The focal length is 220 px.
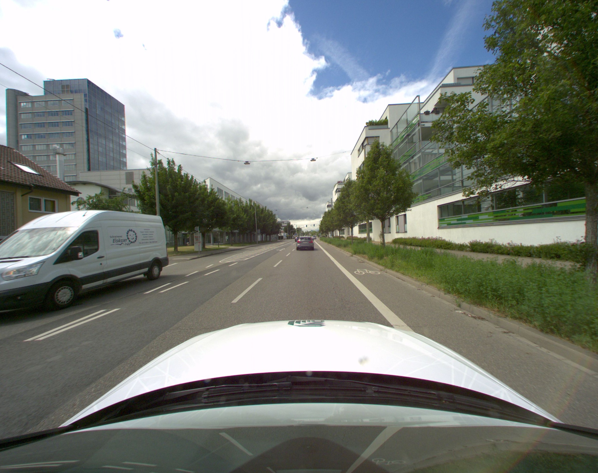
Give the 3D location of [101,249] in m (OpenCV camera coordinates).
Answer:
(-5.80, 0.40, 6.42)

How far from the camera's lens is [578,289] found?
330cm

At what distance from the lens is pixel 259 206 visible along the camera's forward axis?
6977cm

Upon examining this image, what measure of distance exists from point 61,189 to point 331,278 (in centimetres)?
2586

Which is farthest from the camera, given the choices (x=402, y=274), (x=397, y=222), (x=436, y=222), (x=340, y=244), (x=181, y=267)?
(x=397, y=222)

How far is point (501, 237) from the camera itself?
13967 millimetres

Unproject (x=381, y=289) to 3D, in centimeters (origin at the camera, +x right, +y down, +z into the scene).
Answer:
(212, 146, 604)

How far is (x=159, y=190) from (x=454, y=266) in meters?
27.2

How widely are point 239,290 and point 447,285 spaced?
535 cm

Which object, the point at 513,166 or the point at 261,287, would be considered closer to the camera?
the point at 513,166

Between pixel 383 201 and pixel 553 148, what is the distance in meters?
9.92

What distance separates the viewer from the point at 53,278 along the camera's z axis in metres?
5.49

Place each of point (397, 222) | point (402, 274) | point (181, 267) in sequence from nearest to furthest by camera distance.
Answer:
point (402, 274) → point (181, 267) → point (397, 222)

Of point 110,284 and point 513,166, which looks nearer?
point 513,166

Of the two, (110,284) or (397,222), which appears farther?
(397,222)

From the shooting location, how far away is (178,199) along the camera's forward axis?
76.8 feet

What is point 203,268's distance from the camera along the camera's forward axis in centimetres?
1179

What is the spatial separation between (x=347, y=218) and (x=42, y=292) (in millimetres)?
22908

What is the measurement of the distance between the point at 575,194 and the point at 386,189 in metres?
8.69

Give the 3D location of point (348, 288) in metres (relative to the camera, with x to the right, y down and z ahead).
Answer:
(1.28, 1.48, 6.27)

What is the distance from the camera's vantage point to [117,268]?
7.29 m

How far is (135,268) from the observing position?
8.10 m

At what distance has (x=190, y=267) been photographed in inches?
525
